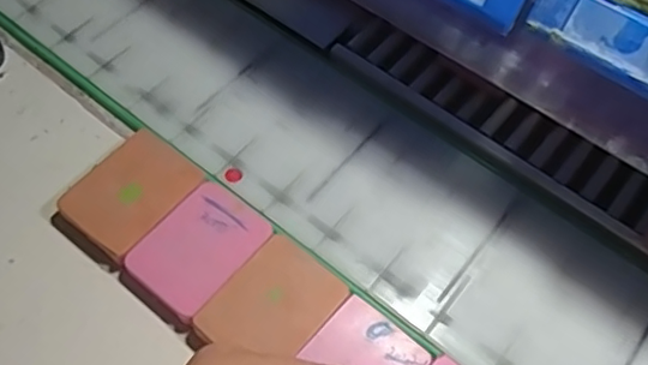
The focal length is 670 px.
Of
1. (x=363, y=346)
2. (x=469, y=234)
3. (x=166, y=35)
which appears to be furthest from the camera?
(x=166, y=35)

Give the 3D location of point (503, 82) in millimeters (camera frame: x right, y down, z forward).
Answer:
(87, -49, 327)

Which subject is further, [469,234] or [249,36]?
[249,36]

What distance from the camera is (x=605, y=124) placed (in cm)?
31.1

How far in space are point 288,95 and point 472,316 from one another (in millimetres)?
180

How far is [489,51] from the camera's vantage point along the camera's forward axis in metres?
0.331

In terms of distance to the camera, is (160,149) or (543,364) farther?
(160,149)

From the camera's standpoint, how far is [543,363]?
35.0 cm

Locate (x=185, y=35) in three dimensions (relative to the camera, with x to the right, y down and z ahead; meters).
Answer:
(-0.093, -0.099, 0.453)

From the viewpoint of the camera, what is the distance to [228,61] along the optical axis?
444 millimetres

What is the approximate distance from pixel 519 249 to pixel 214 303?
0.571 ft

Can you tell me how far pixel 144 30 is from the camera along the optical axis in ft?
1.497

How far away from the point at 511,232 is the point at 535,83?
10.2 centimetres

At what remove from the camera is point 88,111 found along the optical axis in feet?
1.413

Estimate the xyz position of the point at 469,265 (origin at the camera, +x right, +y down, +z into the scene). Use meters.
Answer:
(0.082, 0.047, 0.380)

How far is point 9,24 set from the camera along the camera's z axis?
0.462 metres

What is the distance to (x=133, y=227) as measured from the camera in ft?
1.226

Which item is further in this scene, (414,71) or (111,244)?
(414,71)

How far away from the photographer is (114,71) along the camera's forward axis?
44.3 centimetres

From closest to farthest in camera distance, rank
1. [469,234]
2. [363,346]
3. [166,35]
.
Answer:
[363,346] < [469,234] < [166,35]

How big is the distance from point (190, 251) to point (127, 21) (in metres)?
0.186

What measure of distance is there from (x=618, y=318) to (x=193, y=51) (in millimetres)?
305

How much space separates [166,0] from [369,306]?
0.866 feet
